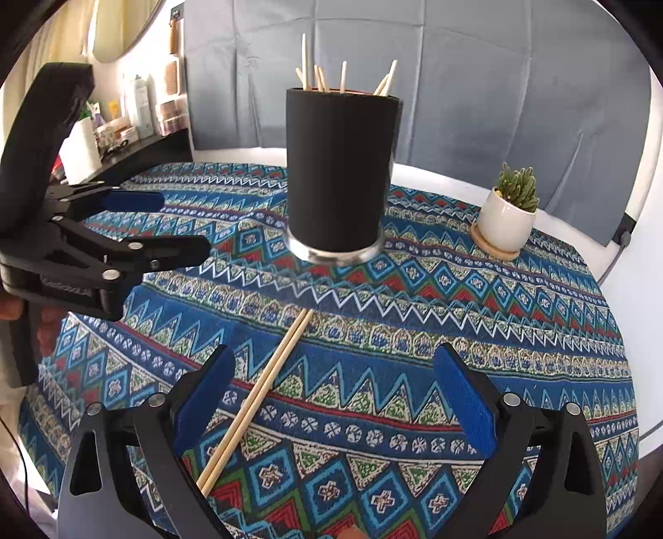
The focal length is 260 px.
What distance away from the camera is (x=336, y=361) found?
0.594 feet

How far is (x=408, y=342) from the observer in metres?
0.20

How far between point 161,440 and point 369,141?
0.22 meters

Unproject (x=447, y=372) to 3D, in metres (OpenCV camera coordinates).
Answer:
(0.050, 0.041, 0.096)

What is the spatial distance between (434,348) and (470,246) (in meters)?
0.17

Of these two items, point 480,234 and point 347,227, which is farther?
point 480,234

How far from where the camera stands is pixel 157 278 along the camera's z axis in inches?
8.98

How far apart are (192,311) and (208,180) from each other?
30.8cm

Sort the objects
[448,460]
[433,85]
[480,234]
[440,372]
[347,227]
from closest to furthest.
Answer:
[440,372]
[448,460]
[347,227]
[480,234]
[433,85]

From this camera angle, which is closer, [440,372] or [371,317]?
[440,372]

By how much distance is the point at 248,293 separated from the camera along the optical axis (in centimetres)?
21.9

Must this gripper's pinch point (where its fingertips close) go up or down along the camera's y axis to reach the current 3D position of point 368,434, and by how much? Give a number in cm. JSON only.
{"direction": "down", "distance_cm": 6.6}

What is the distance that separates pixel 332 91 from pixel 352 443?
31.5 cm

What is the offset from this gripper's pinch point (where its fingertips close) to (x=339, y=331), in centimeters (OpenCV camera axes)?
(0.6, 0.8, 7.2)

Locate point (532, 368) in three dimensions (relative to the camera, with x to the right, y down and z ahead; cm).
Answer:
(18.7, 8.6, 17.0)

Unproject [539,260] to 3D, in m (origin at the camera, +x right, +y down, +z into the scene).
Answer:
(0.312, -0.023, 0.287)

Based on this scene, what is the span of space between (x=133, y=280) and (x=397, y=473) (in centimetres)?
17.6

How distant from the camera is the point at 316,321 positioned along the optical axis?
20.6cm

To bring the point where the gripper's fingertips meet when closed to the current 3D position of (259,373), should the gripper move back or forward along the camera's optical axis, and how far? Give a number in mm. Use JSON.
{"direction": "forward", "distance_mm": 40}

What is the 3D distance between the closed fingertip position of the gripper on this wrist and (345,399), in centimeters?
5.7

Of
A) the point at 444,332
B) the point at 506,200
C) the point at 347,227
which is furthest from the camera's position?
the point at 506,200

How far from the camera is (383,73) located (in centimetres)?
35.6

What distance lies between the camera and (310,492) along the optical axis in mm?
110

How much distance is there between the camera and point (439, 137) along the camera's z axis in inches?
16.03

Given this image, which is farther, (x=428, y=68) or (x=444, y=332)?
(x=428, y=68)

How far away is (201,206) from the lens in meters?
0.34

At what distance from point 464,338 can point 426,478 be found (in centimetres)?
12.4
